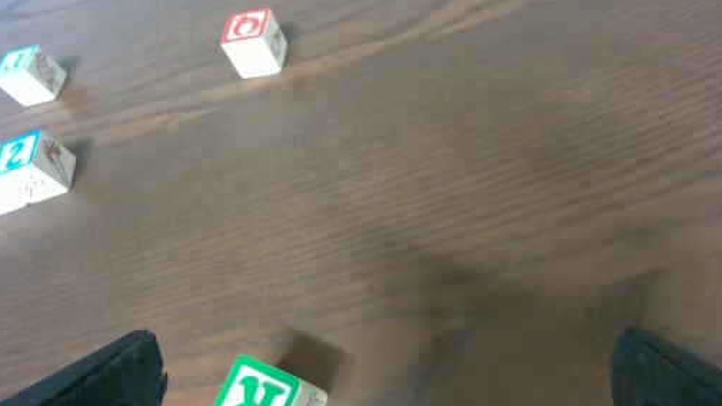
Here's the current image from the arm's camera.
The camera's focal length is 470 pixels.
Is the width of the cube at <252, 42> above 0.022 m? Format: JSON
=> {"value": true}
